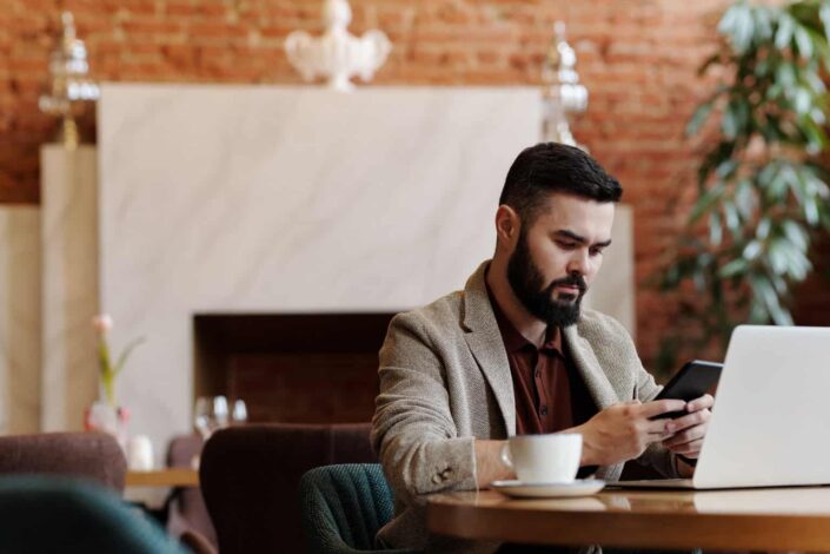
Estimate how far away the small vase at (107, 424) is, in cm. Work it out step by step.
Endpoints: (85, 413), (127, 437)
True size: about 15.0 cm
Apparent size = sqrt((127 - 85)^2 + (437 - 413)^2) = 48 px
Focal length: about 1470 px
Depth = focal length * true size / apparent size = 1470 * 15.0 / 48 = 459.4 cm
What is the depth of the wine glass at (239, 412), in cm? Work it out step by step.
Endpoints: (239, 398), (239, 423)
True size: about 7.8 cm
Apparent size = 423 - 398 = 25 px
Depth = focal length * true size / apparent size = 1470 * 7.8 / 25 = 458.6 cm
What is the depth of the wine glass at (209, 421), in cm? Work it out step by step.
Endpoints: (204, 396), (204, 441)
True size: about 13.6 cm
Apparent size = 441 - 396 = 45 px
Depth = focal length * true size / apparent size = 1470 * 13.6 / 45 = 444.3 cm
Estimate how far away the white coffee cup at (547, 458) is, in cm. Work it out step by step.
Endpoints: (502, 456), (581, 454)
True size: about 9.3 cm
Apparent size = sqrt((581 - 502)^2 + (456 - 454)^2) = 79 px
Depth = focal length * true size / apparent size = 1470 * 9.3 / 79 = 173.1 cm
